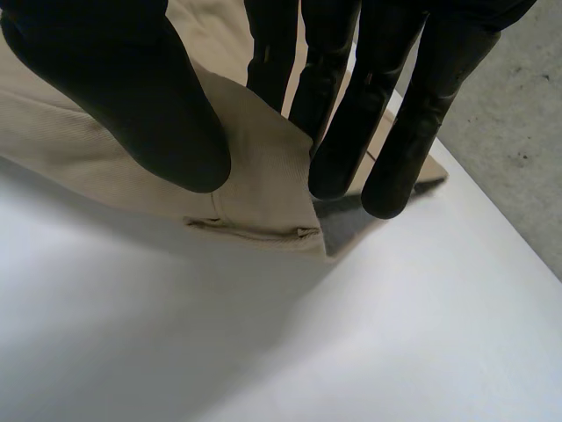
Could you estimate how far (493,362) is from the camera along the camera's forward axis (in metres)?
0.26

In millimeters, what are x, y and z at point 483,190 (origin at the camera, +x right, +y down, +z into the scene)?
(339, -29, 567)

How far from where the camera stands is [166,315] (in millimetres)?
151

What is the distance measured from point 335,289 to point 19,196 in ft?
0.56

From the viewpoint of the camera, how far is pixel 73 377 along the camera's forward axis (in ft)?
0.40

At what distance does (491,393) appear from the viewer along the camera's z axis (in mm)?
235

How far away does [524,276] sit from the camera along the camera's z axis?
42.3 cm

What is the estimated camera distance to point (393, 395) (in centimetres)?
18.9

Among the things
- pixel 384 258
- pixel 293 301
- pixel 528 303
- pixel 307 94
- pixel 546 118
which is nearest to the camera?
pixel 307 94

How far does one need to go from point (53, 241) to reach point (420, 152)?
0.15 m

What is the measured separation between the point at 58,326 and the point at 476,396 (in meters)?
0.25

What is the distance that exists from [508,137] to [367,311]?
18.86 inches

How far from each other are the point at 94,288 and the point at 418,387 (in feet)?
0.60

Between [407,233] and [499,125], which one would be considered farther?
[499,125]

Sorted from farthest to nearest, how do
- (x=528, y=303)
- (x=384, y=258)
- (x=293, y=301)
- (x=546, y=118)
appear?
1. (x=546, y=118)
2. (x=528, y=303)
3. (x=384, y=258)
4. (x=293, y=301)

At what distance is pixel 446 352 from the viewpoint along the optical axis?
235 mm

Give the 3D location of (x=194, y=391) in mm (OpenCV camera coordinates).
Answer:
(-34, 74, 139)

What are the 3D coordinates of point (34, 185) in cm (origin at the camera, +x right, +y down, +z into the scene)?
(-10.9, -1.0, 15.4)

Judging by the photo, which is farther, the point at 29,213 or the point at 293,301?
the point at 293,301

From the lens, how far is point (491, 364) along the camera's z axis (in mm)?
255

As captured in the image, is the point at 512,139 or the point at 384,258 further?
the point at 512,139

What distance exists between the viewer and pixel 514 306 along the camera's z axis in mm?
348

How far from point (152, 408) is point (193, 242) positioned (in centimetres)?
7.6
